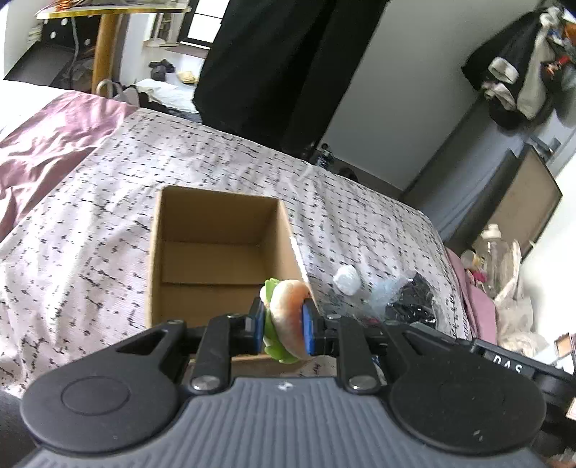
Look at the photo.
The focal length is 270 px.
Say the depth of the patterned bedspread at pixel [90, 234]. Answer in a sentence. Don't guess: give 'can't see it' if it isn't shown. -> It's roughly 11.4 in from the lens.
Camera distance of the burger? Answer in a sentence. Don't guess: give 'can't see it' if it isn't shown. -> can't see it
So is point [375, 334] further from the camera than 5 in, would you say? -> no
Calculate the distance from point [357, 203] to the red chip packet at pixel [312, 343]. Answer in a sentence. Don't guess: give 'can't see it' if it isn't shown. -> can't see it
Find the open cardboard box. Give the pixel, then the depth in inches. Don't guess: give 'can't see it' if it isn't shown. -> [216, 216], 12.9 in
